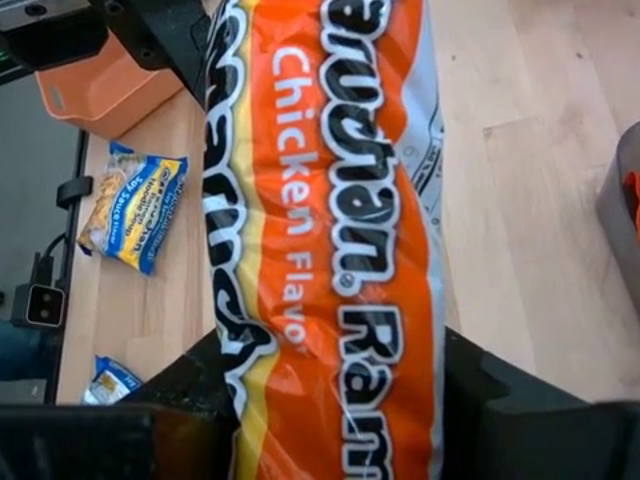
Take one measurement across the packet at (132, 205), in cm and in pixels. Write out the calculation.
True size ≈ 12.1 cm
Endpoints: (115, 257), (150, 154)
Size in the image = √((150 - 115)² + (257 - 154)²) = 109 px
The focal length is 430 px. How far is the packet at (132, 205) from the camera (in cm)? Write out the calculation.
Depth = focal length · true size / size in the image = 430 · 12.1 / 109 = 47.7 cm
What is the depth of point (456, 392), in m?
0.063
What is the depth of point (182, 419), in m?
0.042
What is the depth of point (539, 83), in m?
0.372
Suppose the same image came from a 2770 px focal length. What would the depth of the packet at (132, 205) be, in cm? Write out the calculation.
Depth = focal length · true size / size in the image = 2770 · 12.1 / 109 = 307.5 cm
